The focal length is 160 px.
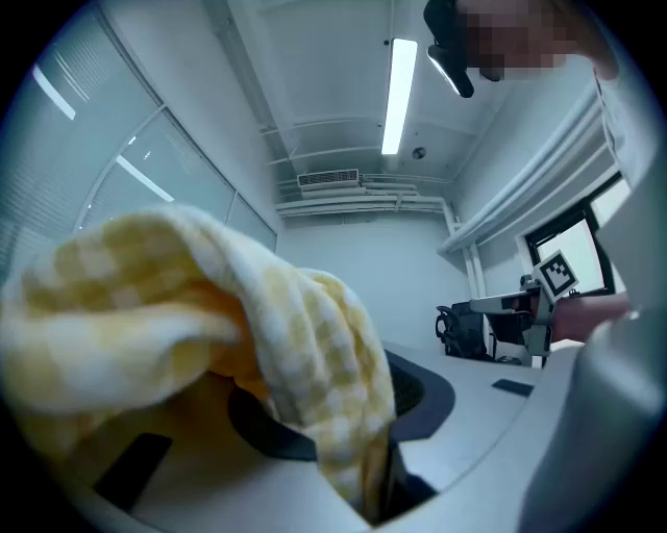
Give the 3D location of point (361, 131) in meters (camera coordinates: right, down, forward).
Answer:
(0.370, -1.963, 1.885)

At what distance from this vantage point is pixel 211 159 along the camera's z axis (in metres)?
1.065

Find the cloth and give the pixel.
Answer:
(261, 332)

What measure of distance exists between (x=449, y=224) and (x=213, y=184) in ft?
9.926

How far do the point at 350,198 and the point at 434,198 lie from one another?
54.02 inches

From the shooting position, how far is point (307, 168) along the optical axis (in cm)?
254.8

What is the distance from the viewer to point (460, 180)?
2.039 meters

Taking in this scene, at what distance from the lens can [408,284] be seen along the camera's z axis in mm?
2331

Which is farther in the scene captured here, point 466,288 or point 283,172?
point 283,172

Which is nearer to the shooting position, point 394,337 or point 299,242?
point 394,337

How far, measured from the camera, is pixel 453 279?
226.5 centimetres

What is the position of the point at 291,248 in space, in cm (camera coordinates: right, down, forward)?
(-79.4, -29.8, 272.6)

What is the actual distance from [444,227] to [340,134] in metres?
2.431

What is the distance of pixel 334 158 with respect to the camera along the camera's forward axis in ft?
7.789

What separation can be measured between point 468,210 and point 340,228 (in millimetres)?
2175

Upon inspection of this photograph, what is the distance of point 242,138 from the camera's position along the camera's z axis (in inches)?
57.74

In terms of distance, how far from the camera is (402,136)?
1.850m
